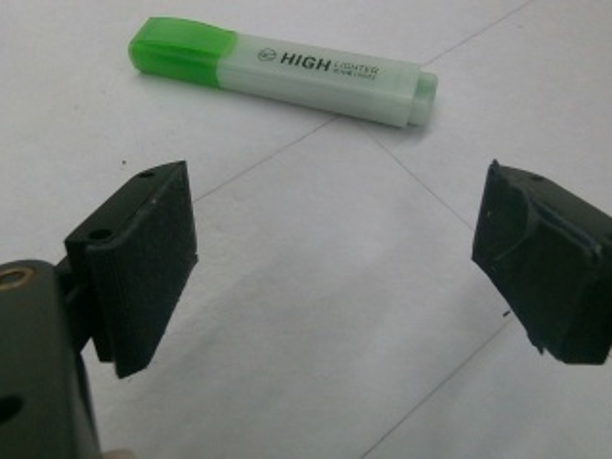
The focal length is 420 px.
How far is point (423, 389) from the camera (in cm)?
11.4
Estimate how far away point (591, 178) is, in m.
0.146
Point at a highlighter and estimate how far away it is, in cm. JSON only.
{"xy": [379, 90], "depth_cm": 14.7}
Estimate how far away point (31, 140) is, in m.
0.158
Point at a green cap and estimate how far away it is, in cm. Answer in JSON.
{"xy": [176, 50], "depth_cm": 16.0}
